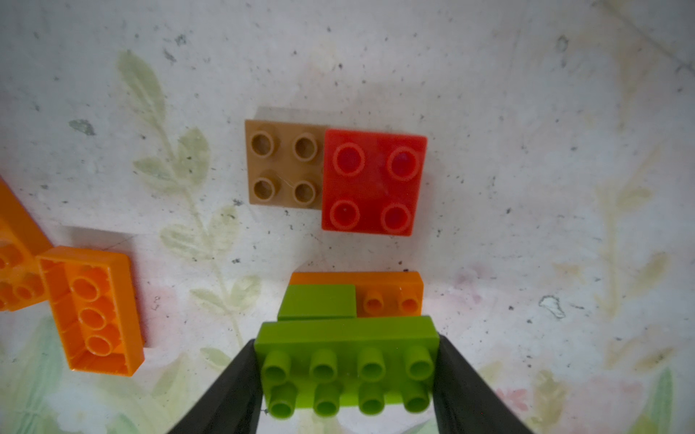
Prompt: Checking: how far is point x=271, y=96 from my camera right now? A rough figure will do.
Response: 10 centimetres

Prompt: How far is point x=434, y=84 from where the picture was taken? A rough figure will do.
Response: 10 centimetres

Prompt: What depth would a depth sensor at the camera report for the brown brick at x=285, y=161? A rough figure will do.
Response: 9 centimetres

